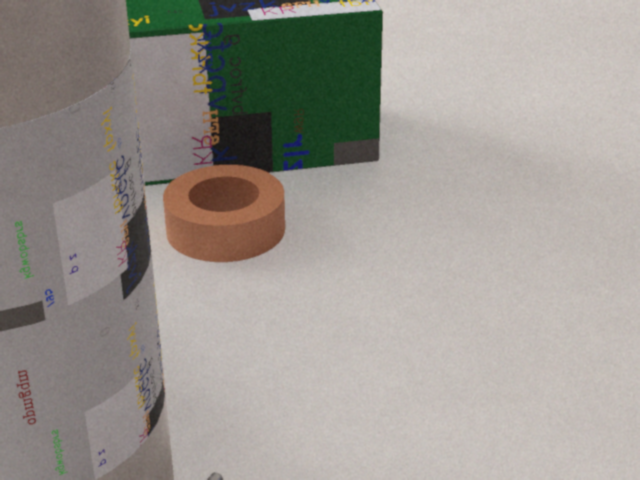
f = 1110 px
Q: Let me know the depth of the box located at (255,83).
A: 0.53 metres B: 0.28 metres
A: A
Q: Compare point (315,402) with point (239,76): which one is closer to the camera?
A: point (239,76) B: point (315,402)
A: B
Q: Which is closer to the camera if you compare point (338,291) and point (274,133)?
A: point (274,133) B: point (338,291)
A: B
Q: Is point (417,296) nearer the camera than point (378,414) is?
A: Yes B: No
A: B
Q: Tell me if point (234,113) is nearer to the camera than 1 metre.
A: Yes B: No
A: A
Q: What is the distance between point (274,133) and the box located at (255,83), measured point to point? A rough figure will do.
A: 0.03 metres.
